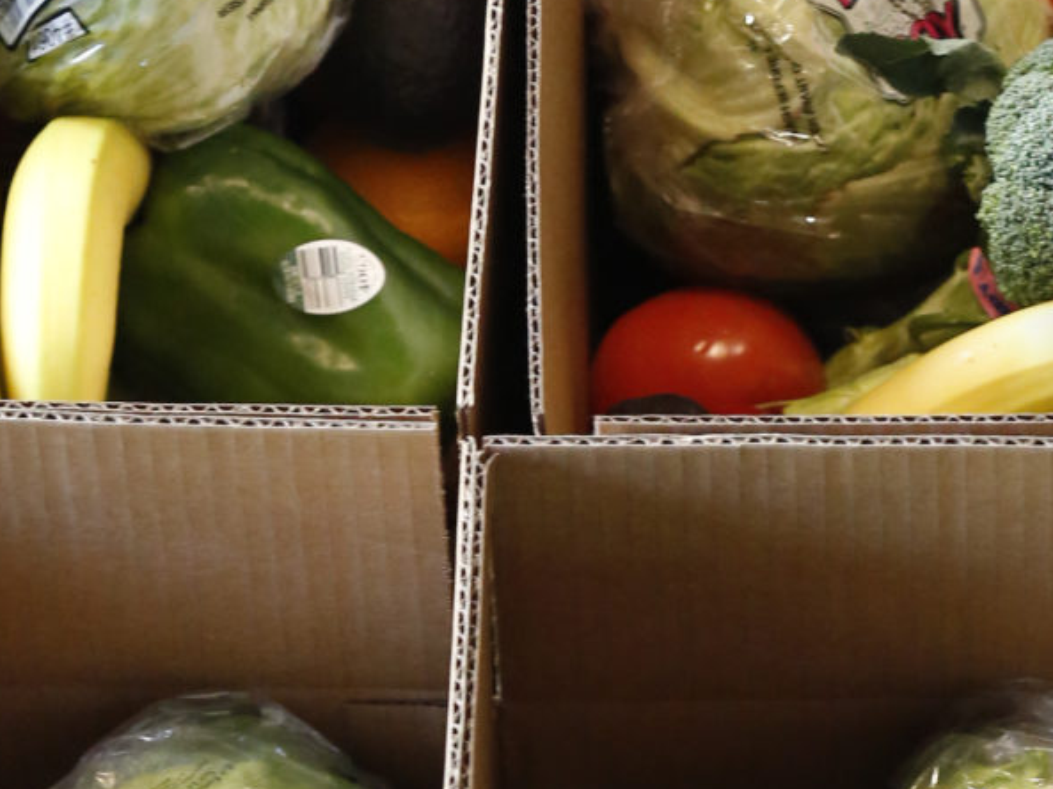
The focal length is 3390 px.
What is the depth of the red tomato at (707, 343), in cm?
179.1
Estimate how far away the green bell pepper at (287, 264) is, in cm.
169.6
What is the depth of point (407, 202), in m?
1.831
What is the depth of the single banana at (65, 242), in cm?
163.7
